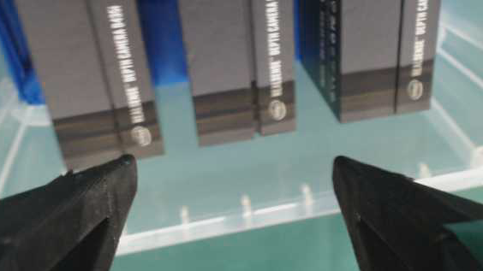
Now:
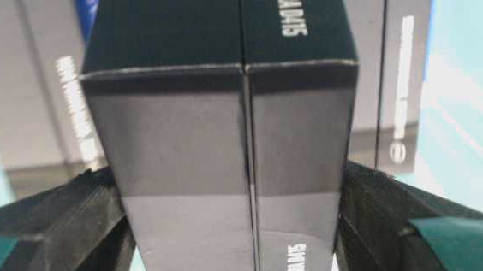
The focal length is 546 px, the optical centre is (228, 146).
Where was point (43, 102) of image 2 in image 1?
[92, 48]
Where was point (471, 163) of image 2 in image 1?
[479, 100]
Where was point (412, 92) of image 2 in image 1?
[429, 29]
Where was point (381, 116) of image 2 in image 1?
[401, 55]
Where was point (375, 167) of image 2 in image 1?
[395, 103]
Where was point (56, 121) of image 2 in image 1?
[104, 68]
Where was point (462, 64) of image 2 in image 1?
[462, 14]
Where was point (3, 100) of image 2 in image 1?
[56, 48]
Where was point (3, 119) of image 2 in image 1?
[55, 66]
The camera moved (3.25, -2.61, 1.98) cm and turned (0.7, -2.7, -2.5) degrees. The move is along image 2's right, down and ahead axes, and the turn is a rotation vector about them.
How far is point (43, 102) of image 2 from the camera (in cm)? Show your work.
In image 1: (92, 48)
Lens distortion: small
Corrected for the turn = (92, 48) rotated by (-0.7, 2.7, 2.5) degrees = (123, 51)
Parallax in x = 123 - 43 = 80 px
Pixels from centre = 123 - 228 = -105 px
Depth = (focal length × move right - pixels from centre × move ahead) / parallax = (546 × 3.25 - (-105) × 1.98) / 80 = (1774.5 - (-207.9)) / 80 = 1982.4 / 80 = 24.8 cm
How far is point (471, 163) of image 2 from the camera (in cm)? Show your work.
In image 1: (479, 100)
Lens distortion: small
Corrected for the turn = (479, 100) rotated by (-0.7, 2.7, 2.5) degrees = (512, 118)
Parallax in y = 118 - 163 = -45 px
Pixels from centre = 118 - 146 = -28 px
Depth = (focal length × move down - pixels from centre × move ahead) / parallax = (546 × (-2.61) - (-28) × 1.98) / (-45) = (-1425.06 - (-55.44)) / (-45) = -1369.62 / (-45) = 30.4 cm
